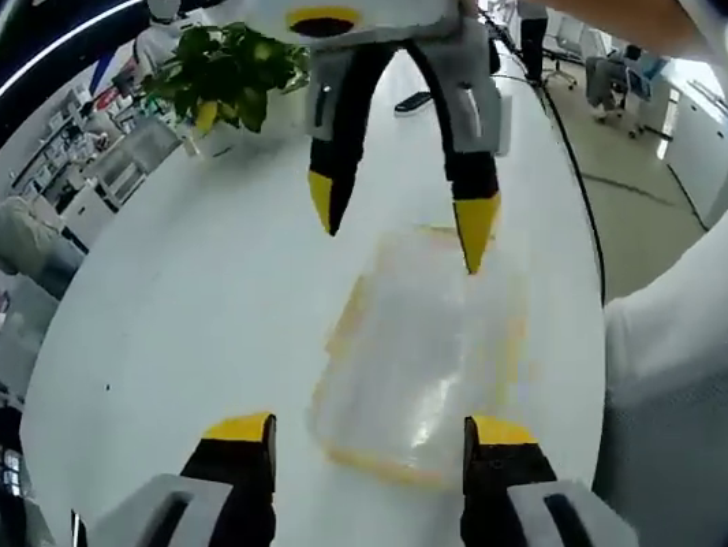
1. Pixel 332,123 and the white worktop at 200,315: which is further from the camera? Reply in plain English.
The white worktop at 200,315 sits farther back.
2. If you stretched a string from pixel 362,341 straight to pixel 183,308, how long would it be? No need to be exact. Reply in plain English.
~26 cm
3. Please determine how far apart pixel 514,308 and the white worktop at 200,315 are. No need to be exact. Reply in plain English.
About 36 cm, straight-line.
